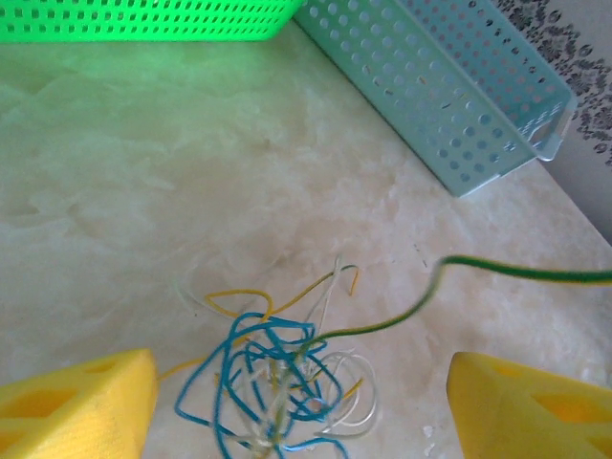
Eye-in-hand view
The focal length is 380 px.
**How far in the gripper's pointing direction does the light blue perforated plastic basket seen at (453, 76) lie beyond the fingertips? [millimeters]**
257 mm ahead.

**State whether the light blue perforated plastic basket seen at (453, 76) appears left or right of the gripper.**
right

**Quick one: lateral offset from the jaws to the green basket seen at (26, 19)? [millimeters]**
That's 146 mm left.

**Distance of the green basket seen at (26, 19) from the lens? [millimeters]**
Close to 197 mm.

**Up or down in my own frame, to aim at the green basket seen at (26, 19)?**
Go up.

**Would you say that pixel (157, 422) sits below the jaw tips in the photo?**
Yes.

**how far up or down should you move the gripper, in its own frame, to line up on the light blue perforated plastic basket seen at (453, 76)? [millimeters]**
You need 53 mm up.

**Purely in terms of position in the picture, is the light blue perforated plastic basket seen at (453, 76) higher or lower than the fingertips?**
In the picture, the light blue perforated plastic basket seen at (453, 76) appears higher than the fingertips.

